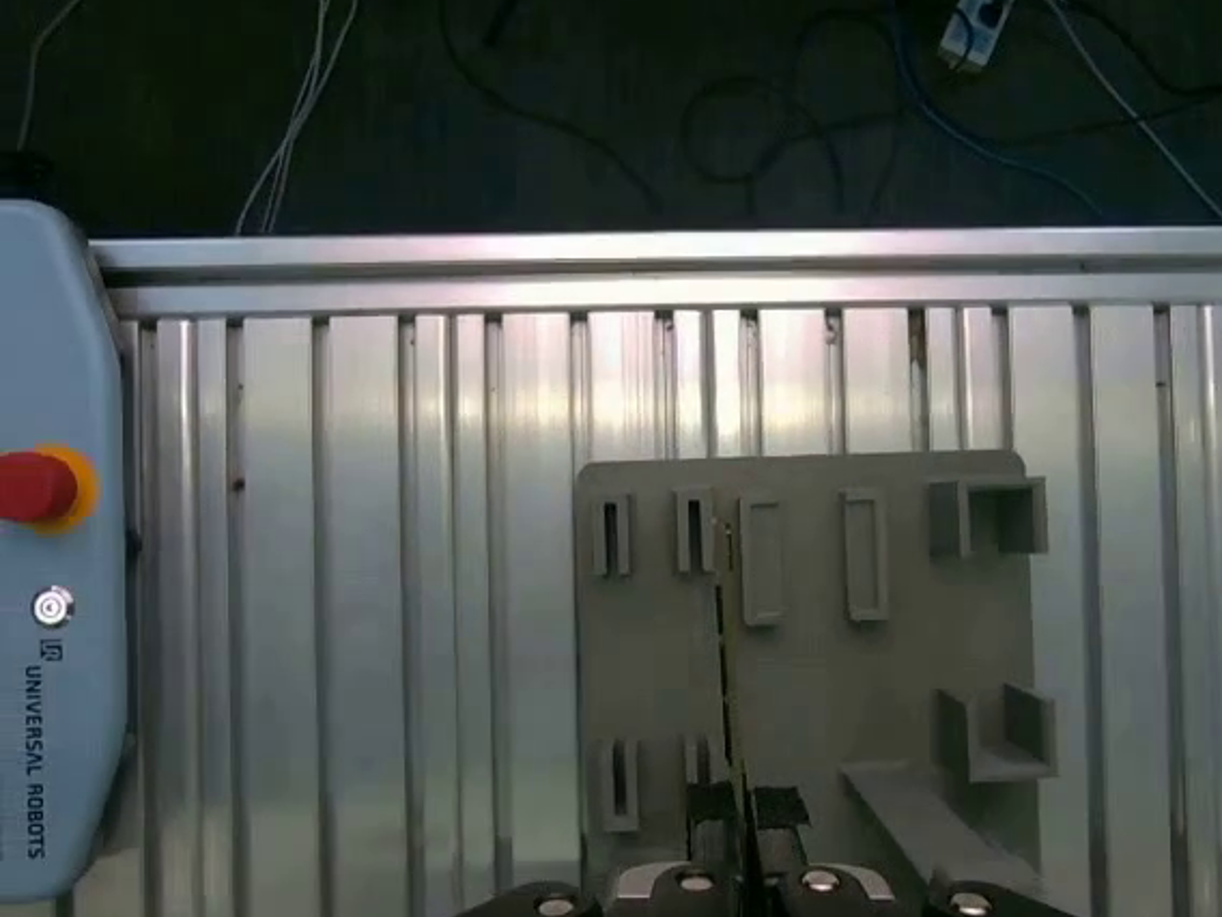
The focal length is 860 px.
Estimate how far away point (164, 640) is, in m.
0.385
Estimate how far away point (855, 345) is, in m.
0.400
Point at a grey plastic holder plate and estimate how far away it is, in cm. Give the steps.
Location: (887, 605)
Edge pixels: (582, 682), (1032, 667)
Apparent size = sqrt((1032 - 582)^2 + (682 - 667)^2) = 450 px
Real size ≈ 20.6 cm
Depth = focal length * real size / apparent size = 860 * 20.6 / 450 = 39.4 cm
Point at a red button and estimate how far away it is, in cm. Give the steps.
Location: (35, 481)
Edge pixels: (38, 455), (38, 522)
Apparent size = 522 - 455 = 67 px
Real size ≈ 2.7 cm
Depth = focal length * real size / apparent size = 860 * 2.7 / 67 = 34.7 cm
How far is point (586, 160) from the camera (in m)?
1.252
